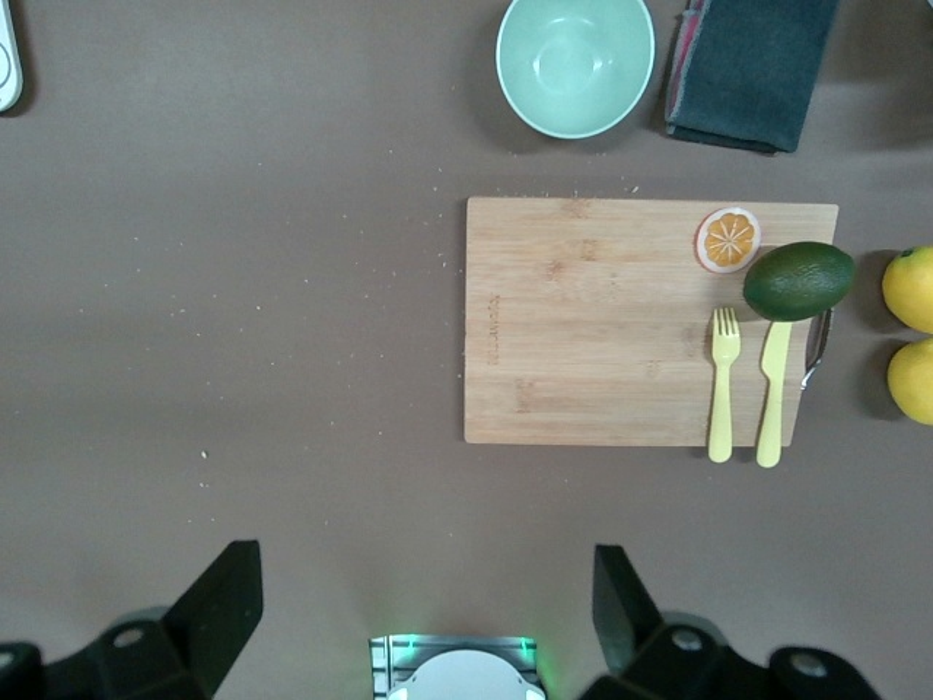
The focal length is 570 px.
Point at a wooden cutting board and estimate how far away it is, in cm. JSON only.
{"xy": [613, 323], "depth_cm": 52.4}
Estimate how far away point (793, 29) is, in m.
0.447
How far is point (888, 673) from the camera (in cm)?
66.2
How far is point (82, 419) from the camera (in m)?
0.578
